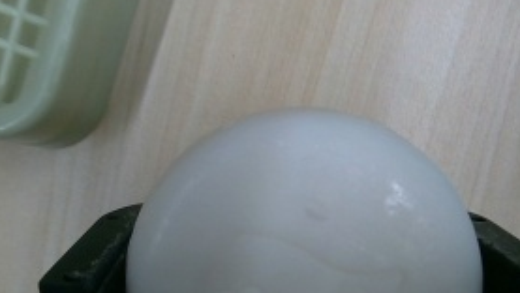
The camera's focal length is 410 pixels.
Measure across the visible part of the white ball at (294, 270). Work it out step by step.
Actual span ≈ 6.2 cm
Opposite edges: (128, 270), (479, 270)
Span in the image = 479 - 128 = 351 px
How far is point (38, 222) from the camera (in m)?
0.14
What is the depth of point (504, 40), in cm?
13.5
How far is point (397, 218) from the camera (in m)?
0.07
